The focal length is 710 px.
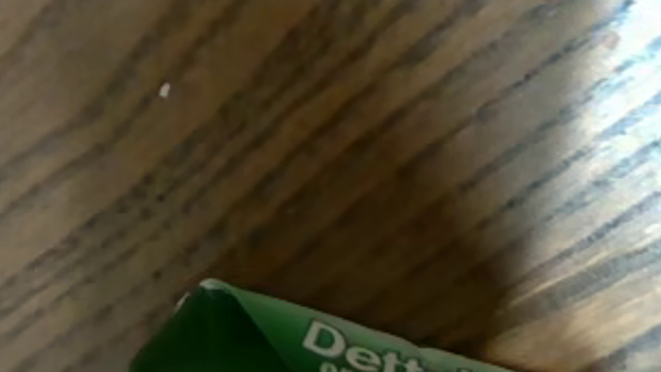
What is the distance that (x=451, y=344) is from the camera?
90mm

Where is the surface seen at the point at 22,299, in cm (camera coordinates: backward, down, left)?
(-9.6, 1.5, 4.0)

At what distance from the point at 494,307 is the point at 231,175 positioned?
0.04 metres

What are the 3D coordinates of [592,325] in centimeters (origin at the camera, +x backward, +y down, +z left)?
(-8.6, 1.7, -3.3)

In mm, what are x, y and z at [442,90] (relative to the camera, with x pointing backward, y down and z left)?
(-78, -11, -12)

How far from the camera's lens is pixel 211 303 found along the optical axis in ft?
0.27

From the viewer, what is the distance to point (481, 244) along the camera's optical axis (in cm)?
8.4

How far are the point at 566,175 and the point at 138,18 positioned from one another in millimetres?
51

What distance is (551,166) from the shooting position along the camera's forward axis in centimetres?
7.9

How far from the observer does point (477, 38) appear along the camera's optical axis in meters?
0.07

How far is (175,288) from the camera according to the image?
92mm

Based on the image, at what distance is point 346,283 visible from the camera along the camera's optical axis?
3.49 inches

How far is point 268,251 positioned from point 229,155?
1.3cm

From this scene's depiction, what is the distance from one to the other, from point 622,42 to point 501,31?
13mm

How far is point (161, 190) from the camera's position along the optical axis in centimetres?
8.7

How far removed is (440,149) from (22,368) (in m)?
0.07

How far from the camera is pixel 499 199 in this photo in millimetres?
81

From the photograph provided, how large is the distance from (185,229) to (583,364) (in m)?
0.05
